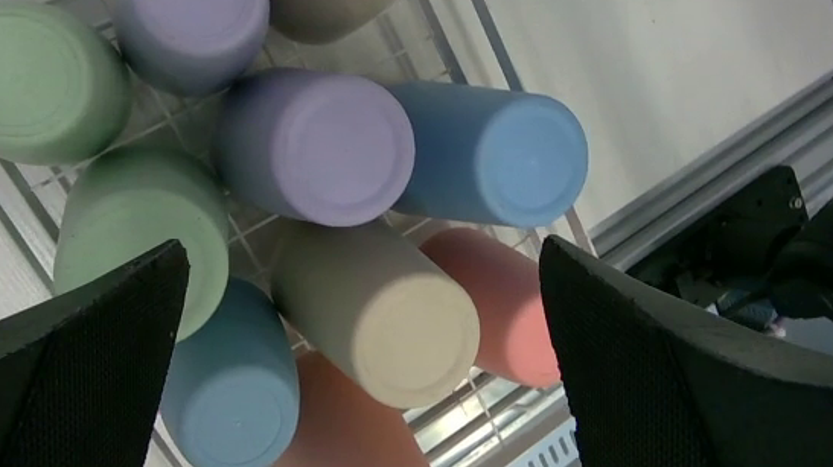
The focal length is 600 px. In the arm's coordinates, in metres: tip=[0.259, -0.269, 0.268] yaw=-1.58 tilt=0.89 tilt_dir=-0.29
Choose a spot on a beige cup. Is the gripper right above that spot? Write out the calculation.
Beige cup: at (367, 300)
Spot straight below the gripper: (284, 213)
Error right in the image ≈ 0.033 m
Error up in the image ≈ -0.038 m
Image right, in the arm's axes = (cos(yaw), sin(yaw)) = (cos(-1.58), sin(-1.58)) = (-0.009, -1.000)
Image up, in the arm's axes = (-sin(yaw), cos(yaw)) = (1.000, -0.009)
Move = error right × image right + error up × image up = 0.033 × (-0.009, -1.000) + (-0.038) × (1.000, -0.009) = (-0.038, -0.033) m
Goal = tip + move = (0.259, -0.269) + (-0.038, -0.033) = (0.221, -0.302) m
Distance to move = √((-0.038)² + (-0.033)²) = 0.050 m
Lined up (within 0.02 m)? 0.050 ≥ 0.02, so no
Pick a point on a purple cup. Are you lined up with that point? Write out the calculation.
Purple cup: at (314, 145)
Spot straight below the gripper: (284, 213)
Error right in the image ≈ 0.010 m
Error up in the image ≈ 0.027 m
Image right, in the arm's axes = (cos(yaw), sin(yaw)) = (cos(-1.58), sin(-1.58)) = (-0.009, -1.000)
Image up, in the arm's axes = (-sin(yaw), cos(yaw)) = (1.000, -0.009)
Move = error right × image right + error up × image up = 0.010 × (-0.009, -1.000) + 0.027 × (1.000, -0.009) = (0.027, -0.010) m
Goal = tip + move = (0.259, -0.269) + (0.027, -0.010) = (0.286, -0.279) m
Distance to move = √(0.027² + (-0.010)²) = 0.029 m
Lined up (within 0.02 m)? 0.029 ≥ 0.02, so no
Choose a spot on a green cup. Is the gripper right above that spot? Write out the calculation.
Green cup: at (29, 81)
Spot straight below the gripper: (284, 213)
Error right in the image ≈ -0.093 m
Error up in the image ≈ 0.051 m
Image right, in the arm's axes = (cos(yaw), sin(yaw)) = (cos(-1.58), sin(-1.58)) = (-0.009, -1.000)
Image up, in the arm's axes = (-sin(yaw), cos(yaw)) = (1.000, -0.009)
Move = error right × image right + error up × image up = -0.093 × (-0.009, -1.000) + 0.051 × (1.000, -0.009) = (0.052, 0.093) m
Goal = tip + move = (0.259, -0.269) + (0.052, 0.093) = (0.311, -0.176) m
Distance to move = √(0.052² + 0.093²) = 0.107 m
Lined up (within 0.02 m)? 0.107 ≥ 0.02, so no
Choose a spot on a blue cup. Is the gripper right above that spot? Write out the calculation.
Blue cup: at (229, 406)
Spot straight below the gripper: (284, 213)
Error right in the image ≈ -0.022 m
Error up in the image ≈ -0.084 m
Image right, in the arm's axes = (cos(yaw), sin(yaw)) = (cos(-1.58), sin(-1.58)) = (-0.009, -1.000)
Image up, in the arm's axes = (-sin(yaw), cos(yaw)) = (1.000, -0.009)
Move = error right × image right + error up × image up = -0.022 × (-0.009, -1.000) + (-0.084) × (1.000, -0.009) = (-0.084, 0.023) m
Goal = tip + move = (0.259, -0.269) + (-0.084, 0.023) = (0.175, -0.246) m
Distance to move = √((-0.084)² + 0.023²) = 0.087 m
Lined up (within 0.02 m)? 0.087 ≥ 0.02, so no
